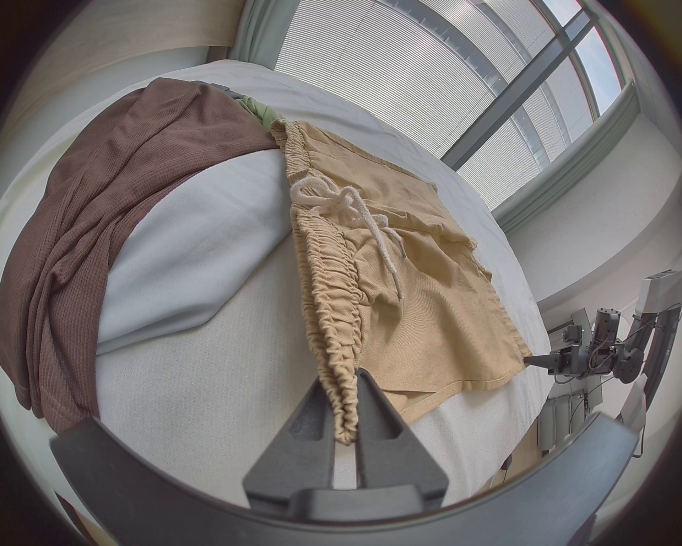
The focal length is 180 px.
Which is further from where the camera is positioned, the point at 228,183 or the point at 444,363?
the point at 444,363

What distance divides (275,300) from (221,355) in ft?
0.196

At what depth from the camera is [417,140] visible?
1023 millimetres

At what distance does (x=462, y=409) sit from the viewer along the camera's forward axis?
172 mm

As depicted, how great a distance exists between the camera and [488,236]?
62.1cm

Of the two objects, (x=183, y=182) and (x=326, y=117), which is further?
(x=326, y=117)

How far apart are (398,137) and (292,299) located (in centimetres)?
87.0

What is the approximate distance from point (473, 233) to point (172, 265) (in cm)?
68.8

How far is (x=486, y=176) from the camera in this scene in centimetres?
110.1

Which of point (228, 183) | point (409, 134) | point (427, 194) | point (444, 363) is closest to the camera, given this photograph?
point (228, 183)

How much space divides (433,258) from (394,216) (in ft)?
0.269

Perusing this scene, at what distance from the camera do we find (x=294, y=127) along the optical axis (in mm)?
194

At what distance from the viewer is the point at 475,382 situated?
0.596ft

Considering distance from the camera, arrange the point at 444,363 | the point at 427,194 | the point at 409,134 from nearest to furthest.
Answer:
the point at 444,363 → the point at 427,194 → the point at 409,134

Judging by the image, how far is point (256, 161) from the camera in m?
0.166

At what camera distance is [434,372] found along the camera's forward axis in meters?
0.172

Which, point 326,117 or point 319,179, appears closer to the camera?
point 319,179

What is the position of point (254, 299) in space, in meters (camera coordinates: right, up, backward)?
(-0.069, -0.020, -0.139)

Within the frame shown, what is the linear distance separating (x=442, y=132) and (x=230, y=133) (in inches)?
54.74

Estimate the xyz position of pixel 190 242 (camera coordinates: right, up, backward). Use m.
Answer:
(-0.109, 0.023, -0.110)

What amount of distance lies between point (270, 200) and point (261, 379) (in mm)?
155

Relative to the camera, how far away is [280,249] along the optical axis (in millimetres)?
173

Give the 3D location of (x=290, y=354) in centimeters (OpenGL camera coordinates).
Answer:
(-3.9, -6.1, -13.2)
